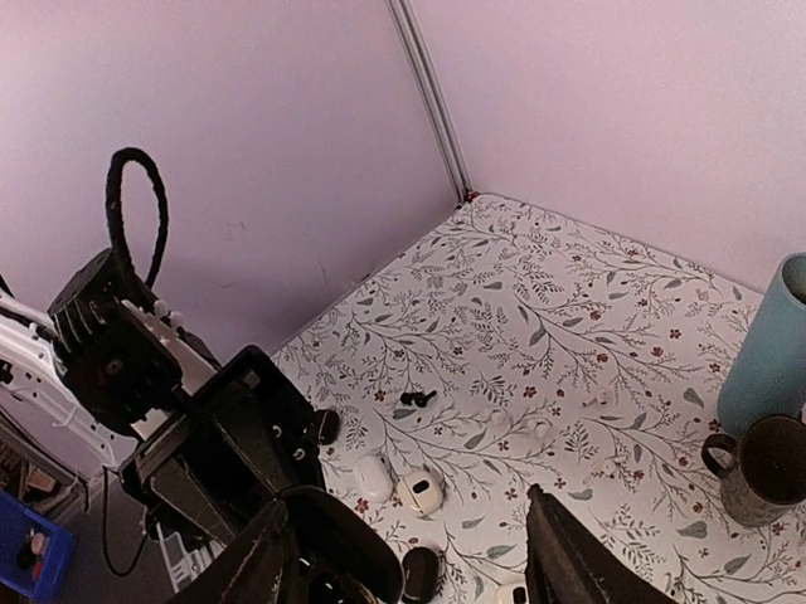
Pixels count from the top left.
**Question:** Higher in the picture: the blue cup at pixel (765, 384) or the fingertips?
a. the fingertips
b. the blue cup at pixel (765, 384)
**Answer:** b

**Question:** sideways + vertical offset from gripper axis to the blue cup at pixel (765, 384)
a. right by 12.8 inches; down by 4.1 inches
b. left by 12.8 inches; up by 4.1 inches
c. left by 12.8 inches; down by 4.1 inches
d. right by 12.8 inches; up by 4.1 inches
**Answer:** a

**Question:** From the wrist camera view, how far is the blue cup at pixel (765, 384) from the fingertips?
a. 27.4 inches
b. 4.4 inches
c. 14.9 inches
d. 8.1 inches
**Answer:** c

